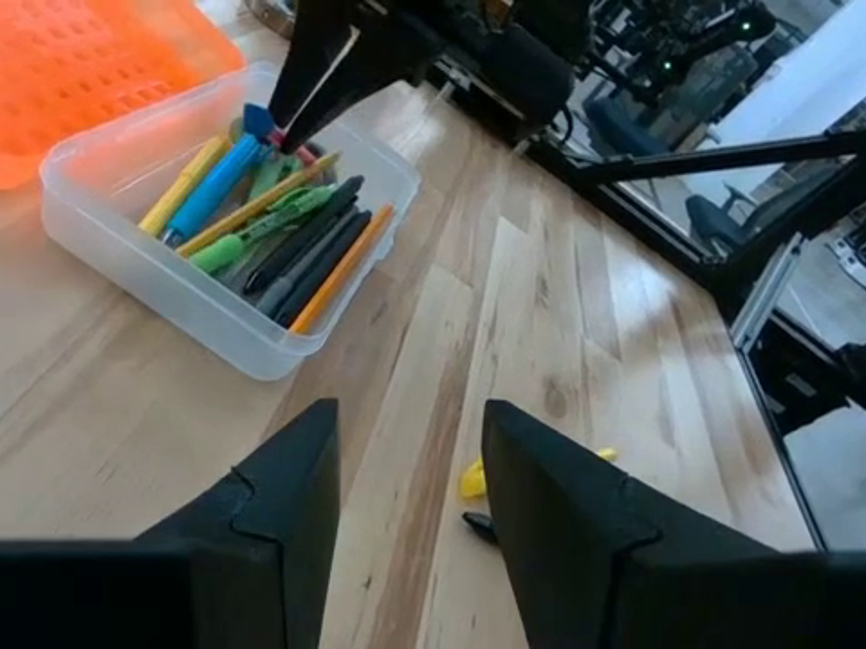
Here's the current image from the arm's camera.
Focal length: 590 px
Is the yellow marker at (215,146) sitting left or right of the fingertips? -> left
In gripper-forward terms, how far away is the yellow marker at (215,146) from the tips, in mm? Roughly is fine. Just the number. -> 241
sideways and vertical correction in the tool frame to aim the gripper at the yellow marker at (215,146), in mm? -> left by 95; up by 40
